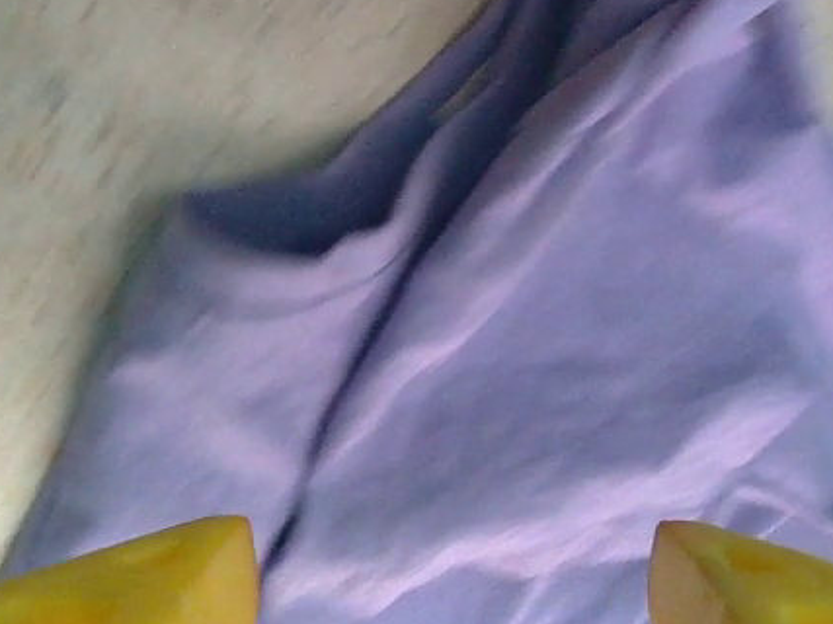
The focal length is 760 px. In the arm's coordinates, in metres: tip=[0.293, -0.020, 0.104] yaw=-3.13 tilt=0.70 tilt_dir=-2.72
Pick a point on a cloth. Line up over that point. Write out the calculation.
Cloth: pixel (594, 293)
Spot straight below the gripper: (203, 374)
Gap right in the image ≈ 0.114 m
Gap up in the image ≈ 0.003 m
Image right, in the arm's axes = (cos(yaw), sin(yaw)) = (cos(-3.13), sin(-3.13)) = (-1.000, -0.012)
Image up, in the arm's axes = (-sin(yaw), cos(yaw)) = (0.012, -1.000)
Move = gap right × image right + gap up × image up = 0.114 × (-1.000, -0.012) + 0.003 × (0.012, -1.000) = (-0.114, -0.004) m
Goal = tip + move = (0.293, -0.020) + (-0.114, -0.004) = (0.179, -0.024) m
Distance to move = √((-0.114)² + (-0.004)²) = 0.114 m
Lined up before moving (within 0.02 m)? 0.114 ≥ 0.02, so no
